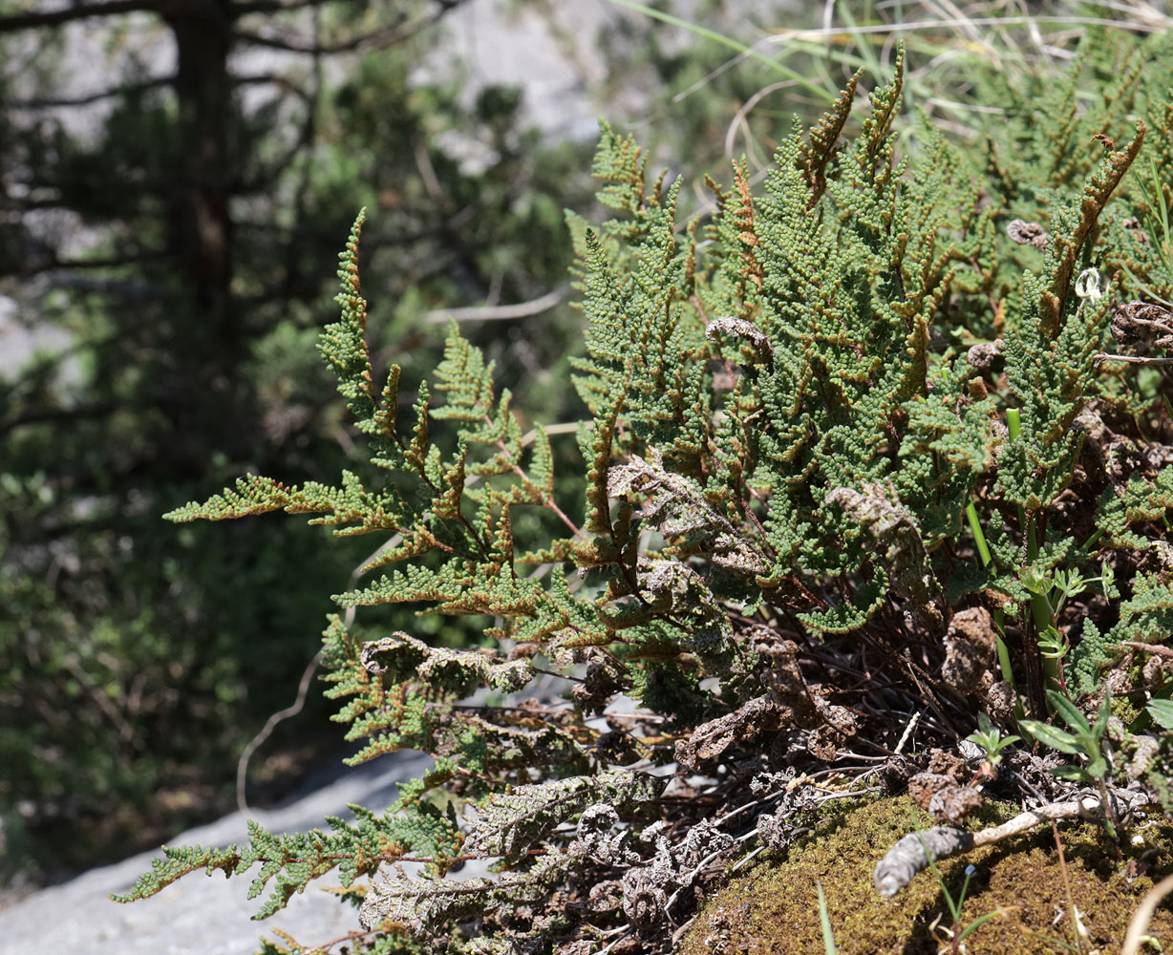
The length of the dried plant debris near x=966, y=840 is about 6.0 centimetres.
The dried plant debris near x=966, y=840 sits 37.9 centimetres from the camera.
